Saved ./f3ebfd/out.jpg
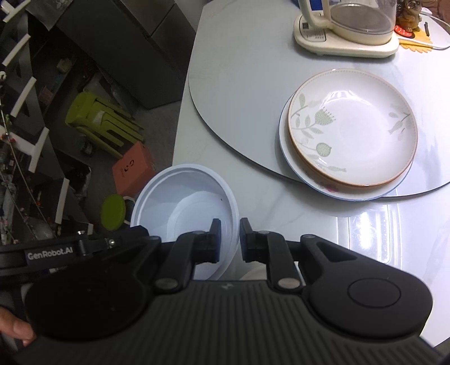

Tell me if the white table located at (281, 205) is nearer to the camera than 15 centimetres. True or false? false
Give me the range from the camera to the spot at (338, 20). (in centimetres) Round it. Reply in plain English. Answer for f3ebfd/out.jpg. That's 26 centimetres.
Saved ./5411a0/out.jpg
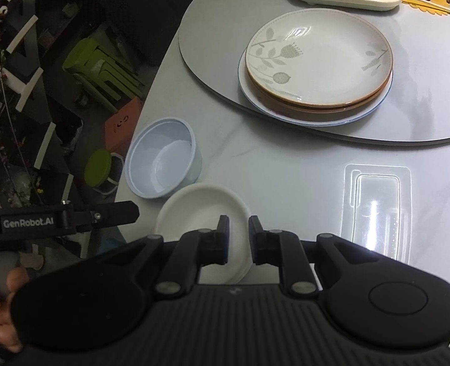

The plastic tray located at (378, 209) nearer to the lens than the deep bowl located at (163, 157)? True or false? true
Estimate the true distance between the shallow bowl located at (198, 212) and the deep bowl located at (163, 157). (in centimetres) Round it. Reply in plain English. Estimated: 19 centimetres.
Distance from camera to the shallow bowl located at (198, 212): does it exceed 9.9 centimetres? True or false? true
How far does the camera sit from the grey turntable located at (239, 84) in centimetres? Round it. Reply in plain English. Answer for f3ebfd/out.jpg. Roughly 39 centimetres from the viewpoint.
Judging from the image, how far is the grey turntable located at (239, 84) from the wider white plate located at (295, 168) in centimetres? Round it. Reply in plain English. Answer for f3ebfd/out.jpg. Just about 23 centimetres.
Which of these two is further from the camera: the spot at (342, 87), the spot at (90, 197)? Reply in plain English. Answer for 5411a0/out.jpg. the spot at (90, 197)
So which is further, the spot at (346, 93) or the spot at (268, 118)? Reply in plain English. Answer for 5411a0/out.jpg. The spot at (268, 118) is more distant.
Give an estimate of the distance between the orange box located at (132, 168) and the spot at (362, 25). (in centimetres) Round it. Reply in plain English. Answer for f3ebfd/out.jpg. approx 153 centimetres
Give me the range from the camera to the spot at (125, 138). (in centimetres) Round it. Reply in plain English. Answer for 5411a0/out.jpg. Maybe 144 centimetres.
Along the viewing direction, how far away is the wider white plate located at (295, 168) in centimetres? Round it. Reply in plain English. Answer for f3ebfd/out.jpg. About 25 centimetres from the camera.
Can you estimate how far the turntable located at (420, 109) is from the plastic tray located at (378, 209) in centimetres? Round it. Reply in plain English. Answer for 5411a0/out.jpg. The distance is about 14 centimetres.
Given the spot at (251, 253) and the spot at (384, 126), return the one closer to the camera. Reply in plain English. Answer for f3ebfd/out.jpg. Going with the spot at (251, 253).
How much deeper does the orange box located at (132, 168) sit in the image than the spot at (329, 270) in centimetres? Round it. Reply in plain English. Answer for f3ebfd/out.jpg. My estimate is 136 centimetres.
